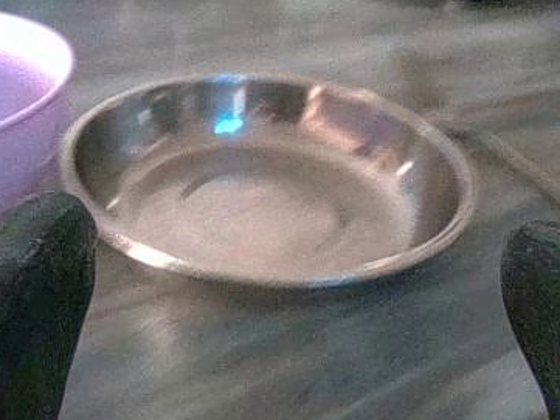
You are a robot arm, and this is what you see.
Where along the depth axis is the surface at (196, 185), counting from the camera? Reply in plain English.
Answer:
The depth is 26.2 centimeters.
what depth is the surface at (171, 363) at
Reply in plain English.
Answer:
The surface at (171, 363) sits about 19.1 centimeters away.
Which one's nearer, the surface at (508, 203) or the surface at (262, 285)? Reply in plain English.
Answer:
Closer: the surface at (262, 285)
